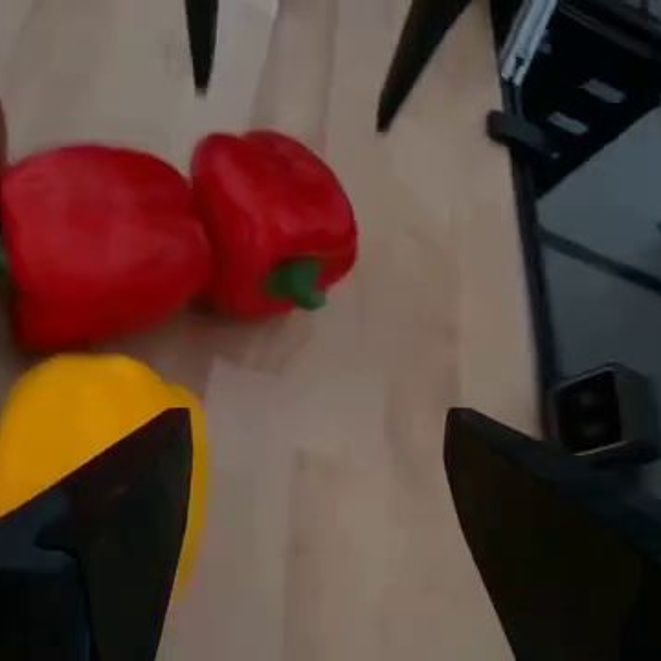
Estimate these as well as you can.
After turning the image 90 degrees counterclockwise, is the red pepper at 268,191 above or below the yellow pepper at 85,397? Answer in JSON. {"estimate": "above"}
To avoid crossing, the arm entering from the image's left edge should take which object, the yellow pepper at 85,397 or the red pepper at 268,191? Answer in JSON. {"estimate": "the yellow pepper"}
